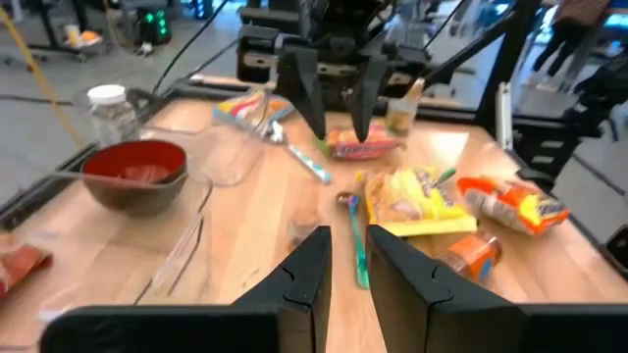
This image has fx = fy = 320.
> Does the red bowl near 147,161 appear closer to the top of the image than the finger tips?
yes
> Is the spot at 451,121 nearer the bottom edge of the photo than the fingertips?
no
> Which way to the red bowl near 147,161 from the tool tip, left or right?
left
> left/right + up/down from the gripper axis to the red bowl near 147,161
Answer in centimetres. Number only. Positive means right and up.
[-23.4, -6.4]
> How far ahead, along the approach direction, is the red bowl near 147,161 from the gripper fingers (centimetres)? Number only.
30.3
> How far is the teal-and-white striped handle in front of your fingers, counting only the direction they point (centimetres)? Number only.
37.1
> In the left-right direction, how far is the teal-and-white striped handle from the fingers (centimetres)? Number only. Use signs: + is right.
-0.4
